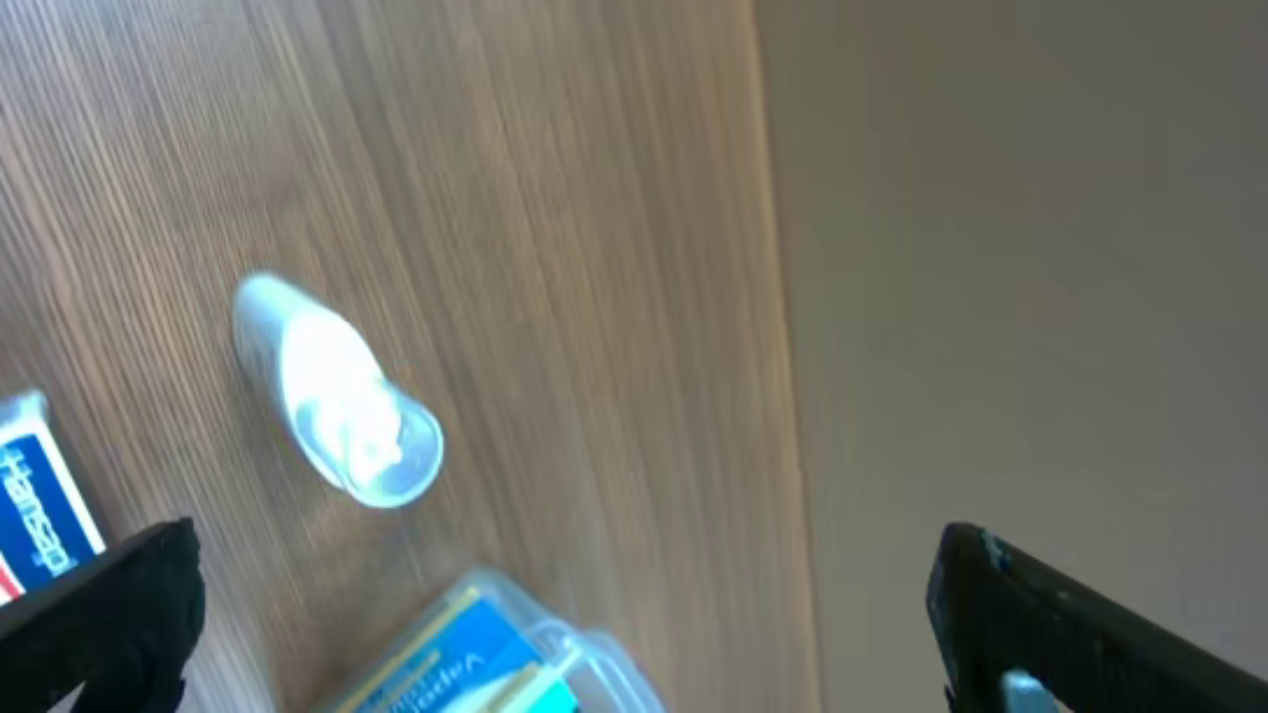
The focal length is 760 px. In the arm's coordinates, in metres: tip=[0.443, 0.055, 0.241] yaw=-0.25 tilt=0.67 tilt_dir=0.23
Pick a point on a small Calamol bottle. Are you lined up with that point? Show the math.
Small Calamol bottle: pixel (369, 434)
Spot straight below the gripper: (201, 291)
Offset right in the image ≈ 0.021 m
Offset up in the image ≈ -0.025 m
Image right, in the arm's axes = (cos(yaw), sin(yaw)) = (cos(-0.25), sin(-0.25)) = (0.969, -0.247)
Image up, in the arm's axes = (-sin(yaw), cos(yaw)) = (0.247, 0.969)
Move = offset right × image right + offset up × image up = 0.021 × (0.969, -0.247) + (-0.025) × (0.247, 0.969) = (0.014, -0.029) m
Goal = tip + move = (0.443, 0.055) + (0.014, -0.029) = (0.457, 0.026) m
Length of the move = √(0.014² + (-0.029)²) = 0.032 m
Lined up (within 0.02 m)? 0.032 ≥ 0.02, so no
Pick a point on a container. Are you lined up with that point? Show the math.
Container: pixel (492, 655)
Spot straight below the gripper: (201, 291)
Offset right in the image ≈ 0.098 m
Offset up in the image ≈ -0.167 m
Image right, in the arm's axes = (cos(yaw), sin(yaw)) = (cos(-0.25), sin(-0.25)) = (0.969, -0.247)
Image up, in the arm's axes = (-sin(yaw), cos(yaw)) = (0.247, 0.969)
Move = offset right × image right + offset up × image up = 0.098 × (0.969, -0.247) + (-0.167) × (0.247, 0.969) = (0.054, -0.186) m
Goal = tip + move = (0.443, 0.055) + (0.054, -0.186) = (0.497, -0.131) m
Length of the move = √(0.054² + (-0.186)²) = 0.194 m
Lined up (within 0.02 m)? 0.194 ≥ 0.02, so no
